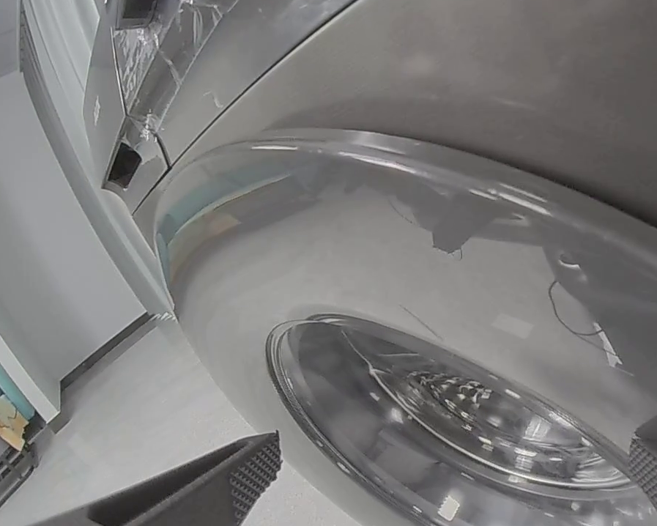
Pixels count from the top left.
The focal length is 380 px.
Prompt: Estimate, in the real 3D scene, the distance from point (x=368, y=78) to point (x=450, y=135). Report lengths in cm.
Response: about 2.2 centimeters

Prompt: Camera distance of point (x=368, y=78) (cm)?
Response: about 7.8 centimeters

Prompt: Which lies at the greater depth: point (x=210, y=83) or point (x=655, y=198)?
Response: point (x=210, y=83)

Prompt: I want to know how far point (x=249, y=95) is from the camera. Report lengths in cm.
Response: about 10.8 centimeters

